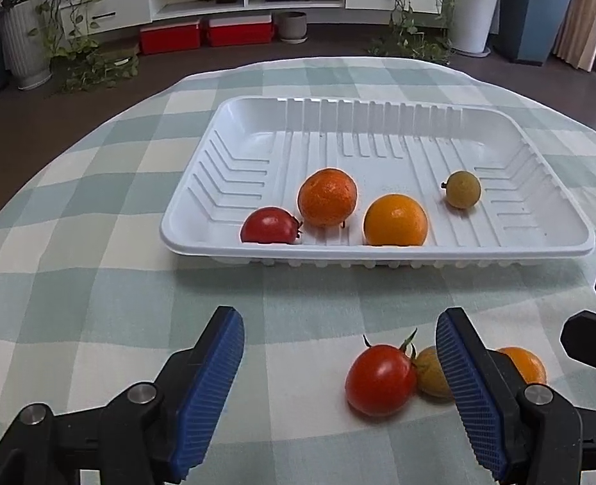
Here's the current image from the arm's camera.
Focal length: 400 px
Q1. From the camera's viewpoint, is the tomato at 270,226 closer in than the small brownish fruit at 462,189? Write 1 for yes and 0 for no.
A1. 1

Q2. Farther one, pixel 121,162 or the white tray at 557,215?
A2. Pixel 121,162, it's more distant.

Q3. Estimate how far from the lens pixel 277,162 is.
A3. Pixel 277,162 sits about 32.6 centimetres away.

Q4. Range to pixel 173,361?
A4. The depth is 9.3 centimetres.

